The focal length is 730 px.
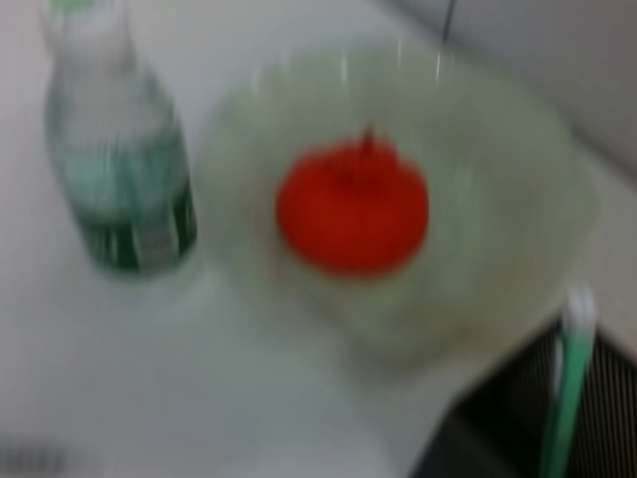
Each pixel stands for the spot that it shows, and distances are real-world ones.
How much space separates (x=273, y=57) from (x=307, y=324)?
8.80 inches

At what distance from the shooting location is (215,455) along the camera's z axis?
351mm

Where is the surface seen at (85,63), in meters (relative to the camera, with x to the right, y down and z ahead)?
(-0.088, -0.066, 0.283)

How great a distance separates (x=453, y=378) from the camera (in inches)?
14.98

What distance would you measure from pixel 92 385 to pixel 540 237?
250 mm

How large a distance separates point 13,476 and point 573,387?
252mm

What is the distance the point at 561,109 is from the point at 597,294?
143 millimetres

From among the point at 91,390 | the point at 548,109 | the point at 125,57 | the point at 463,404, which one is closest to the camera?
the point at 463,404

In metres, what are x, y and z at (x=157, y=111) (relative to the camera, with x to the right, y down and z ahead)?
(-0.068, -0.054, 0.315)

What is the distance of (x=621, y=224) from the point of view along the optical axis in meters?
0.451

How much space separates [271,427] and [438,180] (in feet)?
0.624

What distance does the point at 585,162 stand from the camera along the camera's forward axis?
1.581 feet

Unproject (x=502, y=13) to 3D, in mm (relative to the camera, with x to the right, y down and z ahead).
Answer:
(123, -150, 494)

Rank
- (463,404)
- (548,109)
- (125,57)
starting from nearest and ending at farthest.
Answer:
(463,404), (125,57), (548,109)

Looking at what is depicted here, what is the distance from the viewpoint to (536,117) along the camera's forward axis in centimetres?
43.1

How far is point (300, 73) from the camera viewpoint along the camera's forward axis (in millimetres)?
445

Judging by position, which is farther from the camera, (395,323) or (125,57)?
(395,323)

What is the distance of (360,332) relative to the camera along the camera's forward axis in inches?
15.45

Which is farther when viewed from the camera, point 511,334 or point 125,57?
point 511,334

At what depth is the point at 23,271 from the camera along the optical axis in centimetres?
40.9

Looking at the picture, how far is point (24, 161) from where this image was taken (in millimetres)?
460

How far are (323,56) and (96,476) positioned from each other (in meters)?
0.269
